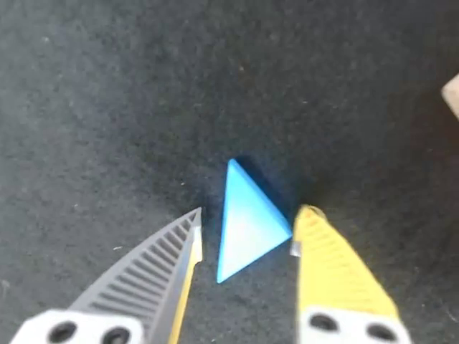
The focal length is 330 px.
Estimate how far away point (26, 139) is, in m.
0.108
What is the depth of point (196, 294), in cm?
13.3
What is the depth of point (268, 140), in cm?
10.6
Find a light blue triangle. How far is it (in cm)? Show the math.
Pixel: (244, 221)
Endpoints: (222, 220), (289, 227)
Apparent size = √((289 − 222)² + (227 − 220)²) = 67 px
Actual size ≈ 2.4 cm
Depth = focal length × actual size / apparent size = 330 × 2.4 / 67 = 11.8 cm
